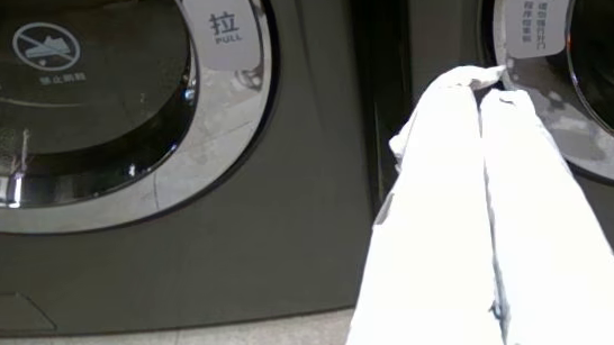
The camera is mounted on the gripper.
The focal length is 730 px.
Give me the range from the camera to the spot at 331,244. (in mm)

Roughly 943 mm.

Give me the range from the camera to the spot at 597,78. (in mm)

Roughly 665 mm.

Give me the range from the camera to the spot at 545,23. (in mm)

Roughly 610 mm.

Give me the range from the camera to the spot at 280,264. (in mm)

Roughly 975 mm.

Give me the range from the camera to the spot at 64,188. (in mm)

Roughly 822 mm.

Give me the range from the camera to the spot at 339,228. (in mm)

Roughly 916 mm.

